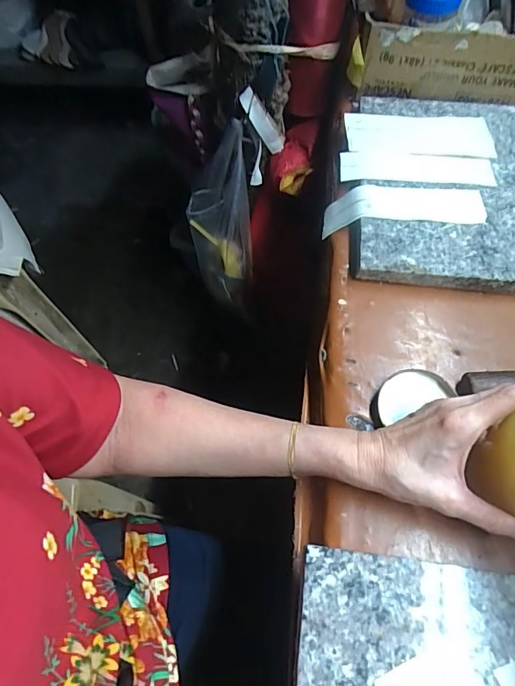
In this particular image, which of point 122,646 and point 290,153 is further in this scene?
point 290,153

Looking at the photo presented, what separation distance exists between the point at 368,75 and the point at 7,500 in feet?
2.00

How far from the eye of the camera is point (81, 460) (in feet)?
1.05

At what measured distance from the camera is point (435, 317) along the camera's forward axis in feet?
1.43

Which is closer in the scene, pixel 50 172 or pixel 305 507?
pixel 305 507

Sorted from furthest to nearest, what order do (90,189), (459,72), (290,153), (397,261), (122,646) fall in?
(90,189) → (290,153) → (459,72) → (397,261) → (122,646)

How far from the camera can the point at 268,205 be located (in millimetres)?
737

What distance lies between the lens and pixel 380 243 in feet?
1.49

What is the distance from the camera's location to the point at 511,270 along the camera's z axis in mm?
435

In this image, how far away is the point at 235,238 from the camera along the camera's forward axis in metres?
0.79

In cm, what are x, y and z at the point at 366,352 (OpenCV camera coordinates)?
(10.5, 0.9, 41.9)

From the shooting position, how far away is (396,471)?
0.31 metres

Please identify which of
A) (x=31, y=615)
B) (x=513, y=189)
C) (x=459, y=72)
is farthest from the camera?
(x=459, y=72)

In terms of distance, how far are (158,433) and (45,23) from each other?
1.49m

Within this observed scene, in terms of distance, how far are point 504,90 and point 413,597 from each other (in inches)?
23.45

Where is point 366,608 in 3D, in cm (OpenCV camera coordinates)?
(7.5, 18.2, 29.7)

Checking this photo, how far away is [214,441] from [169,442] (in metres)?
0.04

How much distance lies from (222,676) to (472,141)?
689mm

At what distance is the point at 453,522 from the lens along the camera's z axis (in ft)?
1.12

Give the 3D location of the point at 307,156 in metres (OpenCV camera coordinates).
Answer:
(0.074, -0.278, 0.648)

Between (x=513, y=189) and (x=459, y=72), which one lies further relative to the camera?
(x=459, y=72)

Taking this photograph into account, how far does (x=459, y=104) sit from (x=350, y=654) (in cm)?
62.0

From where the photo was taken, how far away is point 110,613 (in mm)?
311
